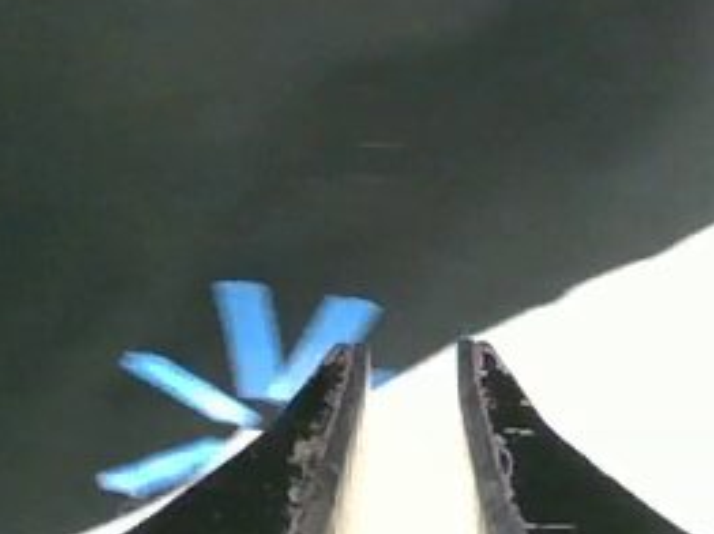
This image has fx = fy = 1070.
For this image, determine the depth of point (540, 328). Measure in mm. Number only.
286

For this image, determine the depth of point (249, 322). Measure in mm. Number only.
207

For this image, determine the depth of point (407, 143). Measure in mm. Number only.
222

